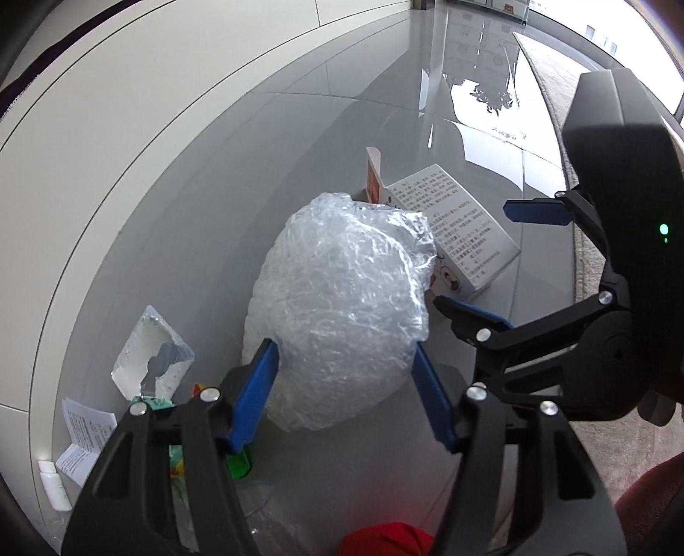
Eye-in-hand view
The camera's distance to the point at 339,465 is greater than its distance to the point at 306,396 by 2.9 cm.
The actual distance between the point at 386,473 and the point at 306,396 is close to 8.8 cm.
As for the point at 259,169 and the point at 214,399, the farther away is the point at 259,169.
Looking at the point at 386,473 and the point at 346,187, what sits nearer the lens is the point at 386,473.
